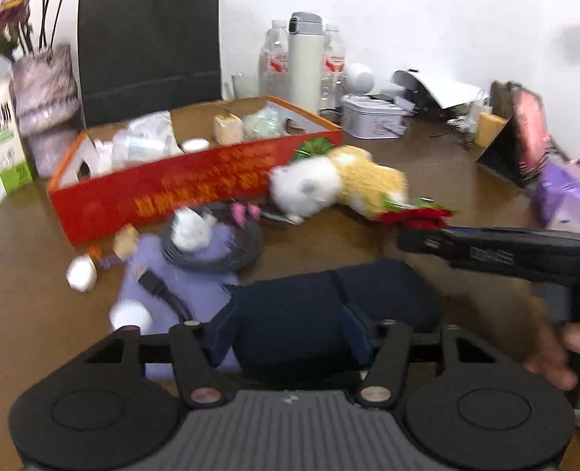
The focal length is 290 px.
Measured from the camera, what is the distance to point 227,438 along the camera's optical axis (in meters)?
0.045

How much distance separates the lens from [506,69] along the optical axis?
802mm

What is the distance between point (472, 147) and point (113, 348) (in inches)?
27.07

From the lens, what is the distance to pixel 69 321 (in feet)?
0.580

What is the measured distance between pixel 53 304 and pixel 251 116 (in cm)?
37.1

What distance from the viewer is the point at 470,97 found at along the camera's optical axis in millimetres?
634

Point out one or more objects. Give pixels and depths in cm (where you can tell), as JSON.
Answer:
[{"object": "dark pouch", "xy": [325, 309]}, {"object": "coiled cable", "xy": [217, 247]}, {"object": "purple cloth", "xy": [170, 274], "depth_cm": 21.6}]

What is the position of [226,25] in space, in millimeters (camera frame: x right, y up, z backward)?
(-131, 427, -466)

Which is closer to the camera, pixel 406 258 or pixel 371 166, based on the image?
pixel 406 258

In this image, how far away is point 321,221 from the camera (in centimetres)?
28.9

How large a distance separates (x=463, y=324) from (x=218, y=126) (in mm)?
407

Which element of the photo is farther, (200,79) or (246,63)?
(246,63)

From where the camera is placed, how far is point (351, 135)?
1.689 feet

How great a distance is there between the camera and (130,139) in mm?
335

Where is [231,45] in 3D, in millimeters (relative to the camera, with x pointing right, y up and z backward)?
(-122, 393, -500)

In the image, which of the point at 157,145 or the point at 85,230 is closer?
the point at 85,230

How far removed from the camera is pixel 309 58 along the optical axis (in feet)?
1.468

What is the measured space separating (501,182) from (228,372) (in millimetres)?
510
